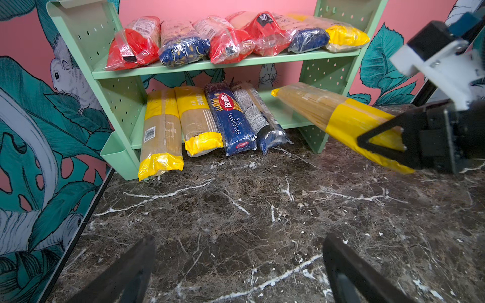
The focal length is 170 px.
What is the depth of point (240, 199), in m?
0.42
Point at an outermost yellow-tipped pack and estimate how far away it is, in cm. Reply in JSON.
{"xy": [162, 159], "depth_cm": 30.9}
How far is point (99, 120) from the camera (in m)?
0.52
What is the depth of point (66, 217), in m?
0.40
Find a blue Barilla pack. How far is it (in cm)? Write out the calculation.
Position in the image: (236, 130)
Edge pixels: (215, 122), (243, 112)
Apparent span = √((243 - 215)² + (122 - 112)²) = 30 px
Actual span ≈ 6.3 cm
Depth = focal length × actual span / apparent span = 170 × 6.3 / 30 = 35.7 cm
